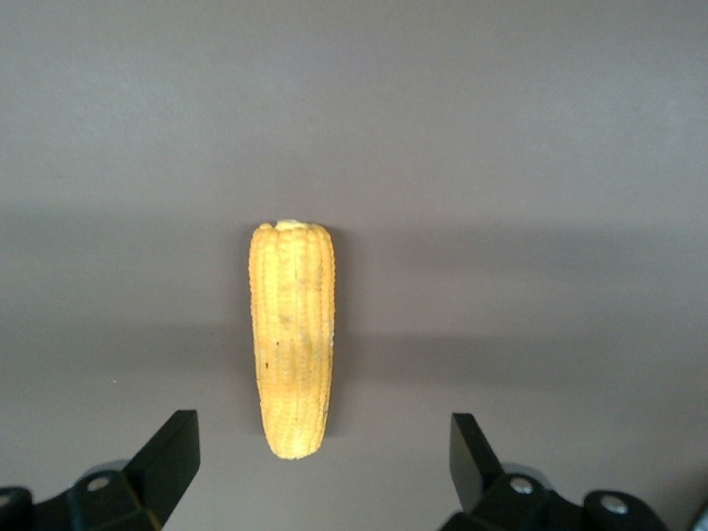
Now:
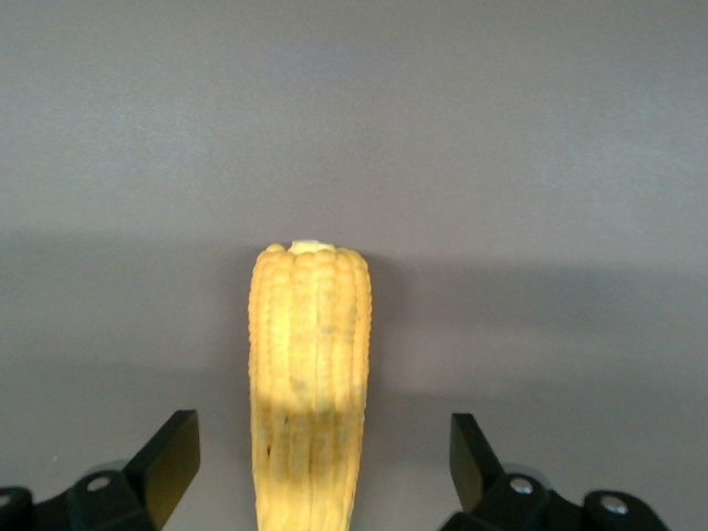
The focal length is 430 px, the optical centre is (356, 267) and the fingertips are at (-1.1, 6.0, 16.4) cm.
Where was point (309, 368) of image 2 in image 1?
[291, 306]
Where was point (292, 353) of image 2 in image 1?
[279, 298]
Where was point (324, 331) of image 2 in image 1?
[300, 282]
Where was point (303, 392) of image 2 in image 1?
[288, 323]
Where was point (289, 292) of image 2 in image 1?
[275, 257]
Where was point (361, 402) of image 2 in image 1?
[329, 330]
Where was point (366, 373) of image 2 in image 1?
[332, 310]
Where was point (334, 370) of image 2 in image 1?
[308, 307]
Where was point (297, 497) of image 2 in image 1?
[288, 395]
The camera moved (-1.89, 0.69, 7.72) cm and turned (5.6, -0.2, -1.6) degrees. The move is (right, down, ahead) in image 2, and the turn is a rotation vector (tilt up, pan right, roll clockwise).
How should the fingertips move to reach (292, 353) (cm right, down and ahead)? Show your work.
Match in image 1: (279, 298)
Lens distortion: small
With the camera's turn undone = (279, 298) rotated by (-5.6, 0.2, 1.6) degrees = (278, 338)
Shift in y = 338 - 353 = -15 px
Pixels from centre = 338 - 267 = 71 px
Depth = (focal length * move down - pixels from centre * move ahead) / shift = (430 * 0.69 - 71 * 7.72) / (-15) = (296.7 - 548.12) / (-15) = -251.42 / (-15) = 16.8 cm
Right of the camera = (x - centre x) * depth / focal length = (292 - 356) * 16.8 / 430 = -2.5 cm
Down from the camera = (y - centre y) * depth / focal length = (353 - 267) * 16.8 / 430 = 3.4 cm
Offset = (right, down, depth) - fingertips = (-2.5, 3.4, 16.8) - (-1.1, 6.0, 16.4) = (-1.4, -2.6, 0.4) cm
Would the fingertips close on that exact spot? no
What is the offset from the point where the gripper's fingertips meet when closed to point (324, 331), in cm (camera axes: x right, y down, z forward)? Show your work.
Match in image 1: (300, 282)
Lens distortion: small
With the camera's turn undone = (300, 282) rotated by (-5.6, 0.2, 1.6) degrees = (300, 323)
Shift in x = 300 - 324 = -24 px
Pixels from centre = 300 - 356 = -56 px
Depth = (focal length * move right - pixels from centre * move ahead) / shift = (430 * (-1.89) - (-56) * 7.72) / (-24) = (-812.7 - (-432.32)) / (-24) = -380.38 / (-24) = 15.8 cm
Right of the camera = (x - centre x) * depth / focal length = (324 - 356) * 15.8 / 430 = -1.2 cm
Down from the camera = (y - centre y) * depth / focal length = (331 - 267) * 15.8 / 430 = 2.4 cm
Offset = (right, down, depth) - fingertips = (-1.2, 2.4, 15.8) - (-1.1, 6.0, 16.4) = (-0.1, -3.6, -0.6) cm
Would the fingertips close on that exact spot? no
